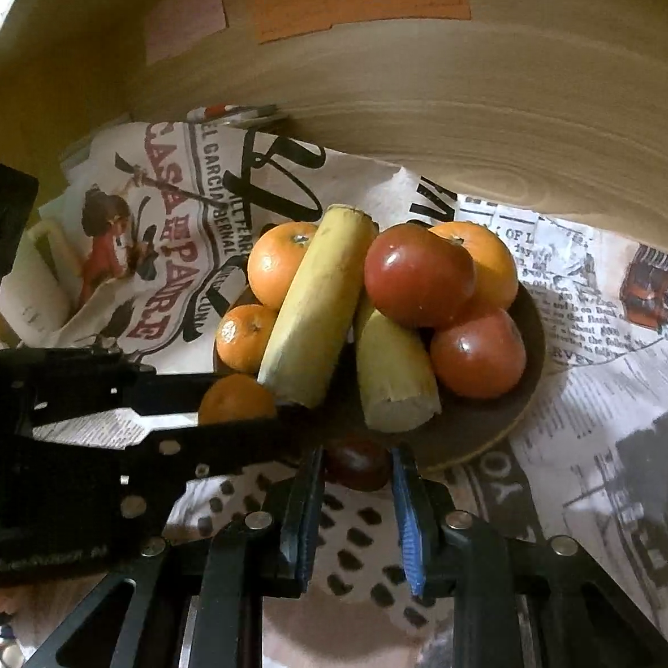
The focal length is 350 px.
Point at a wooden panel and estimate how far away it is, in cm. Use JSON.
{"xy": [477, 108], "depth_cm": 21.0}
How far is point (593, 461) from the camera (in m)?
0.142
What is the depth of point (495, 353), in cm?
14.3
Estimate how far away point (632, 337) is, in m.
0.196
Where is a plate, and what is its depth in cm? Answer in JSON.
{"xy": [522, 391], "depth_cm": 15.5}
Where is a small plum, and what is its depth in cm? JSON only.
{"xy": [358, 465], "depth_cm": 11.5}
